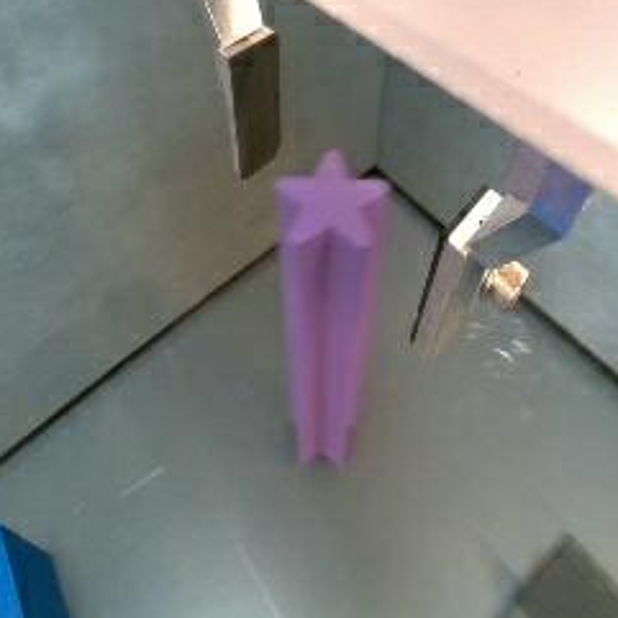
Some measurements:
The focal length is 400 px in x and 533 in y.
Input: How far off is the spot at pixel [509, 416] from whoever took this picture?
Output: Around 0.273 metres.
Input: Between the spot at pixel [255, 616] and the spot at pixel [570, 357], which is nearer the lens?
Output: The spot at pixel [255, 616].
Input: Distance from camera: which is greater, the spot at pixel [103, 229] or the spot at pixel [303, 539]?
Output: The spot at pixel [103, 229].
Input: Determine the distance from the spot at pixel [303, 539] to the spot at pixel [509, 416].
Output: Around 0.153 metres.
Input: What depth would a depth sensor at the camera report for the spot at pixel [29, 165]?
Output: Around 0.255 metres.
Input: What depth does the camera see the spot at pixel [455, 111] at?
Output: Around 0.348 metres.
